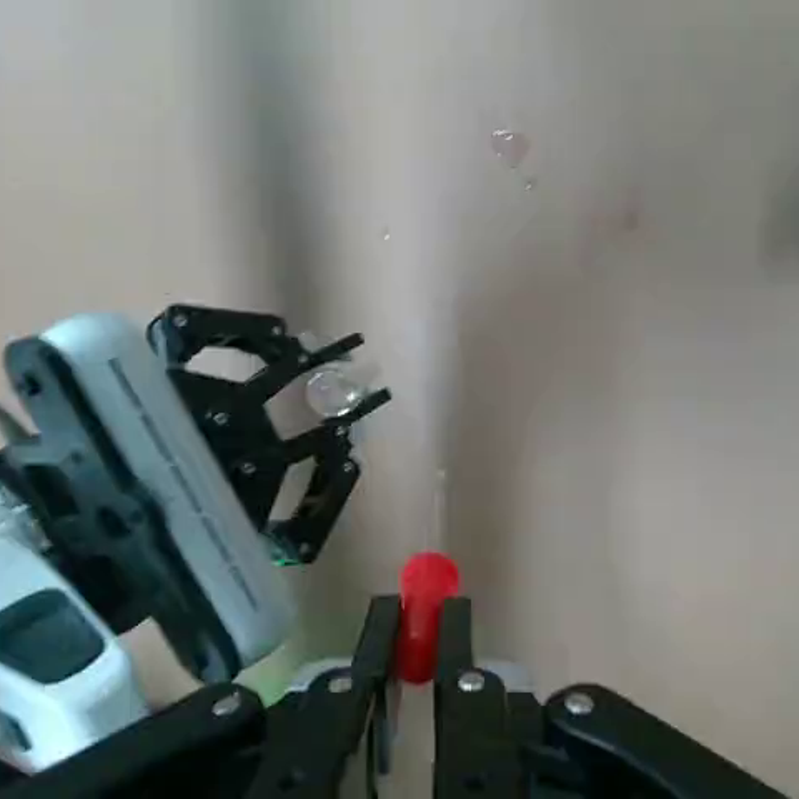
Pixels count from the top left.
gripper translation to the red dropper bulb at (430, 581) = Right by 0.1 centimeters, up by 1.1 centimeters, forward by 0.2 centimeters.
